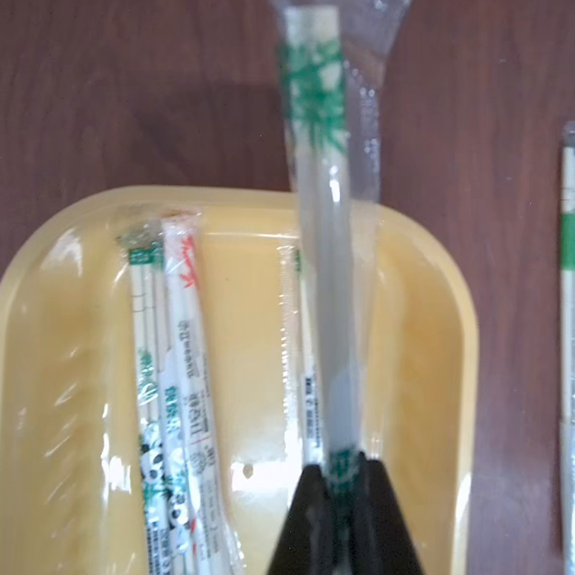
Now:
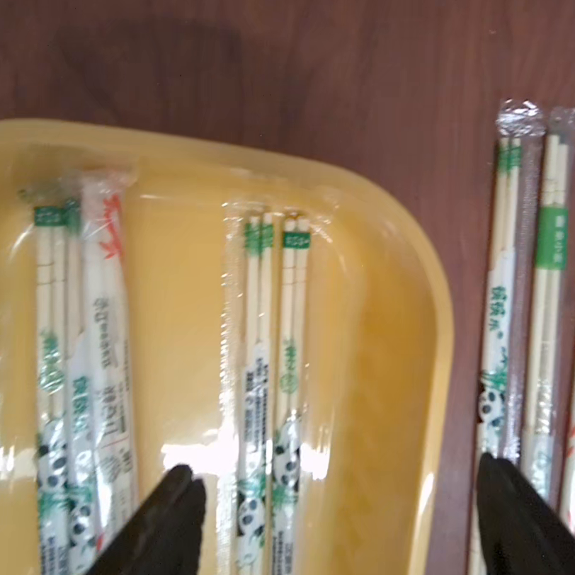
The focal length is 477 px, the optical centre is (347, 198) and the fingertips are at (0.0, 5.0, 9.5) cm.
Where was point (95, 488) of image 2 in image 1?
[187, 479]
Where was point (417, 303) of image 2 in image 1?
[446, 313]
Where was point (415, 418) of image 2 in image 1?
[451, 416]
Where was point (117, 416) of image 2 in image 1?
[201, 418]
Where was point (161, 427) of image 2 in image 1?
[237, 426]
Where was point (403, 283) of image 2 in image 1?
[433, 295]
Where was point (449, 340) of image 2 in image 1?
[469, 339]
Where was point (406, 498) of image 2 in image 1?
[448, 489]
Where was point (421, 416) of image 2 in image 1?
[455, 413]
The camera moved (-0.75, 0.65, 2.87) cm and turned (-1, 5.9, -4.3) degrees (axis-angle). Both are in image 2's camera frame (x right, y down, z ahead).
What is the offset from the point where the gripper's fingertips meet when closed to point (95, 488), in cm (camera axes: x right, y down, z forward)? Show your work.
In image 1: (187, 479)
Lens distortion: small, but non-square pixels can throw off triangulation
Depth ≈ 17.5 cm
Right of the camera ≈ -9.2 cm
Down from the camera ≈ 10.0 cm
From the fingertips = (right, down, depth) - fingertips = (-9.2, 10.0, 17.5) - (0.0, 5.0, 9.5) = (-9.2, 5.0, 8.0) cm
Between the fingers? no
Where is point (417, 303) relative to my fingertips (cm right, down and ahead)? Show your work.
In image 1: (446, 313)
Lens distortion: small
Corrected for the turn = (446, 313) rotated by (1, -5.9, 4.3) degrees = (387, 308)
Parallax in x = 387 - 417 = -30 px
Pixels from centre = 387 - 347 = 40 px
Depth = (focal length * move right - pixels from centre * move ahead) / parallax = (477 * (-0.75) - 40 * 2.87) / (-30) = (-357.75 - 114.8) / (-30) = -472.55 / (-30) = 15.8 cm
Right of the camera ≈ 2.3 cm
Down from the camera ≈ 3.2 cm
From the fingertips = (right, down, depth) - fingertips = (2.3, 3.2, 15.8) - (0.0, 5.0, 9.5) = (2.3, -1.8, 6.3) cm
Between the fingers? no
